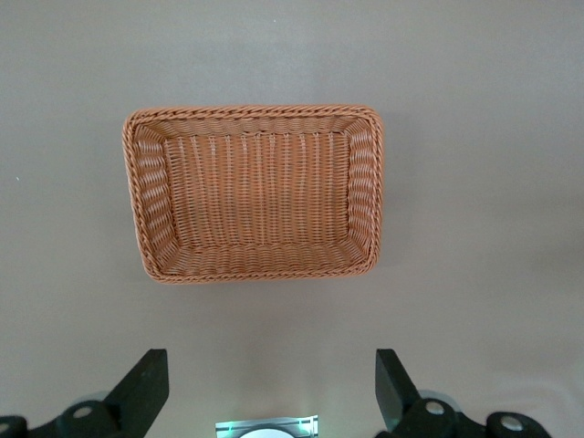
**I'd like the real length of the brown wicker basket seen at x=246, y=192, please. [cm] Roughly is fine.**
34

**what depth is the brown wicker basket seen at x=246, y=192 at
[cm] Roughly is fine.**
54

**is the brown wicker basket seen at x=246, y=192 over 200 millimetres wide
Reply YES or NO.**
YES

